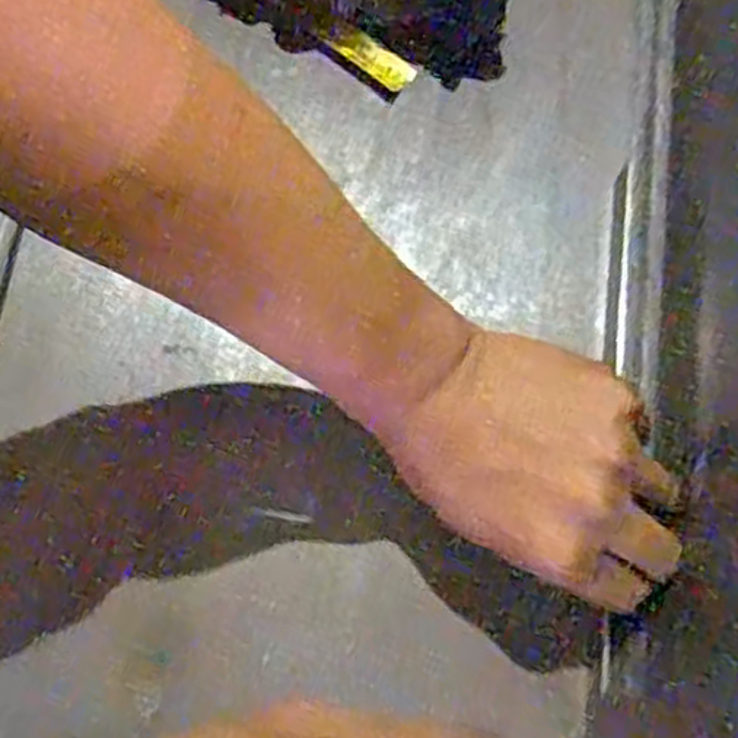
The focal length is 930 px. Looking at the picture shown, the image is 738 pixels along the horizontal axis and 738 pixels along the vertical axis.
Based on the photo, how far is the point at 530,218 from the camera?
471 mm

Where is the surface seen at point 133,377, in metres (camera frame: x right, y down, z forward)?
(-0.116, 0.004, 0.445)

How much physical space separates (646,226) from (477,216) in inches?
3.17

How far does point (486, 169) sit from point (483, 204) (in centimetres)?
1.9

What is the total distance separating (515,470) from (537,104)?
0.762 ft

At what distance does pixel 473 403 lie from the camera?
335 millimetres

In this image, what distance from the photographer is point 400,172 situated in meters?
0.475

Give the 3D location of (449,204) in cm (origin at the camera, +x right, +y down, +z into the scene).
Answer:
(4.0, -8.3, 47.2)

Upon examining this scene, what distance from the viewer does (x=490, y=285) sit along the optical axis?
0.464m

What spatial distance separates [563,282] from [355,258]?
17.9 cm

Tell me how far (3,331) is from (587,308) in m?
0.287

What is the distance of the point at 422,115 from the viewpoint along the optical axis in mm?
482

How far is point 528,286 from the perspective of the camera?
1.514 ft

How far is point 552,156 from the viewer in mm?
476

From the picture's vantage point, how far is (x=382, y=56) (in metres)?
0.482

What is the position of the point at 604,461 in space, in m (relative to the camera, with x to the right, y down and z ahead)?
(0.081, 0.032, 0.332)

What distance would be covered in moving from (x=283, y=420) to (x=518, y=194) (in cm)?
16.6

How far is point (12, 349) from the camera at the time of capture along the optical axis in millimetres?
446
